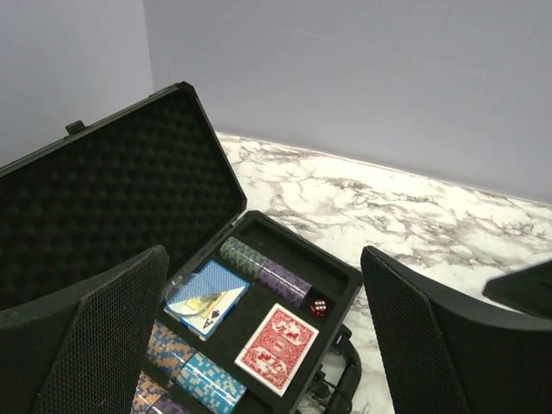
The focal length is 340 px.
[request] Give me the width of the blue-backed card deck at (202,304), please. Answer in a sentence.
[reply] I'd say 6.5 cm.
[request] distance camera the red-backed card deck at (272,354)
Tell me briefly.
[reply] Around 39.5 cm.
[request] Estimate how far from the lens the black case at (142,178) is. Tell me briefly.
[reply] About 43.3 cm from the camera.
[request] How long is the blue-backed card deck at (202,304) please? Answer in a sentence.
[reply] My estimate is 9.1 cm.
